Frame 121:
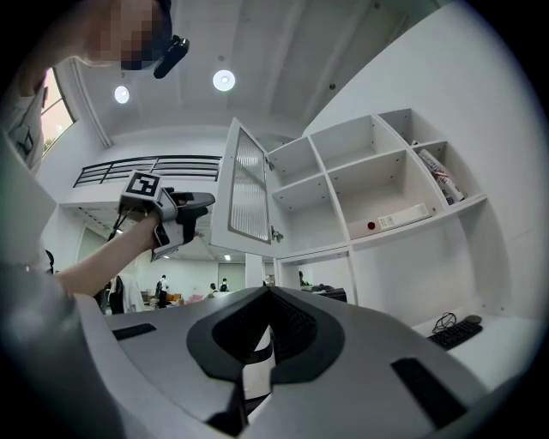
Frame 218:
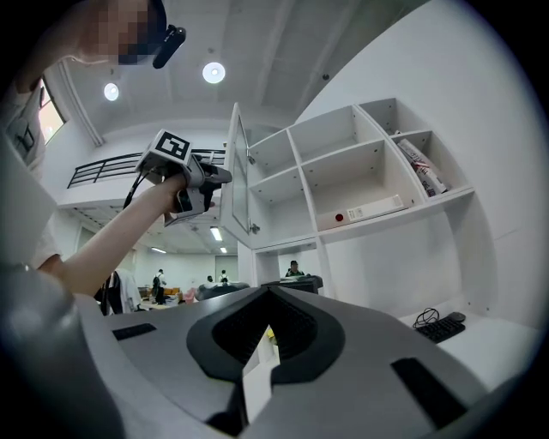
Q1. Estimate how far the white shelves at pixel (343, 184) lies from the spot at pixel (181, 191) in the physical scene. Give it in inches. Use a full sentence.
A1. The real-world distance between the spot at pixel (181, 191) and the white shelves at pixel (343, 184) is approximately 28.9 in.

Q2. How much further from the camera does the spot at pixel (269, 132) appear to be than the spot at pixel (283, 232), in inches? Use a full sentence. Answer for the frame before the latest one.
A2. The difference in camera distance, the spot at pixel (269, 132) minus the spot at pixel (283, 232), is 105.4 in.

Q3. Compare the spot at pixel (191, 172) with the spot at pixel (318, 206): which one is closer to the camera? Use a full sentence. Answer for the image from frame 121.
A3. Between the spot at pixel (191, 172) and the spot at pixel (318, 206), the one more in the foreground is the spot at pixel (318, 206).

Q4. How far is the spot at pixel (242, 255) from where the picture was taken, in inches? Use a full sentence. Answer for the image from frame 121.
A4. The photo places the spot at pixel (242, 255) at a depth of 205.1 in.

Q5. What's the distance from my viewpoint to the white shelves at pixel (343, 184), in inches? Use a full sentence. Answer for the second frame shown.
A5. Looking through the camera, the white shelves at pixel (343, 184) are about 25.8 in away.

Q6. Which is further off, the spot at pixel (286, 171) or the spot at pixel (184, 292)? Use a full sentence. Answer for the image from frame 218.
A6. Of the spot at pixel (286, 171) and the spot at pixel (184, 292), the more distant from the viewpoint is the spot at pixel (184, 292).

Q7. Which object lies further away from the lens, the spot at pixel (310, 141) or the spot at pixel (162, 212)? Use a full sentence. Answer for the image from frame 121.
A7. For the spot at pixel (310, 141) versus the spot at pixel (162, 212), the deeper object is the spot at pixel (310, 141).

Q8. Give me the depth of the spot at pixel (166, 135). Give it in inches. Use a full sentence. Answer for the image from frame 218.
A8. The spot at pixel (166, 135) appears at a camera distance of 6.2 in.

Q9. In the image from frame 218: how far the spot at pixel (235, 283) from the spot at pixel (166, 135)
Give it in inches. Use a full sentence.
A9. distance from the spot at pixel (235, 283) to the spot at pixel (166, 135) is roughly 42.2 in

